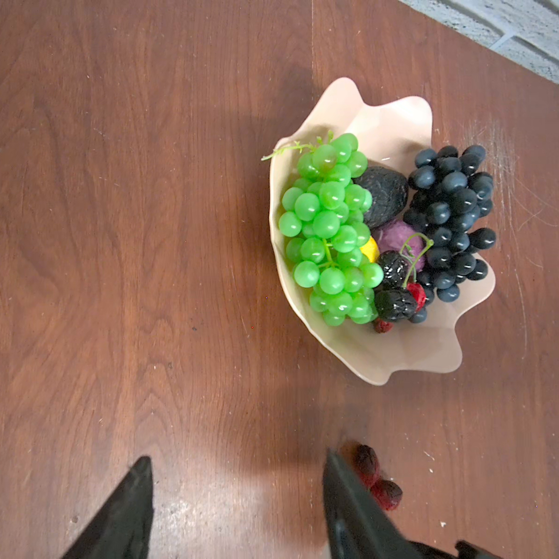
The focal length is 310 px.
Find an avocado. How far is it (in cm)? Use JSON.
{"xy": [383, 195], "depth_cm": 27.4}
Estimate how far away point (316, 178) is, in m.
0.248
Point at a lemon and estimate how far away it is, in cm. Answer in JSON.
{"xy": [370, 249], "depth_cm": 26.7}
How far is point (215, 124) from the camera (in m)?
0.288
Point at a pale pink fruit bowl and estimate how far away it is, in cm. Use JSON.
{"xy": [410, 358], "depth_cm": 28.2}
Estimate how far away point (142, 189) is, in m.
0.258
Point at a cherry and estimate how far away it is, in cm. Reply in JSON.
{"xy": [417, 292], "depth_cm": 27.0}
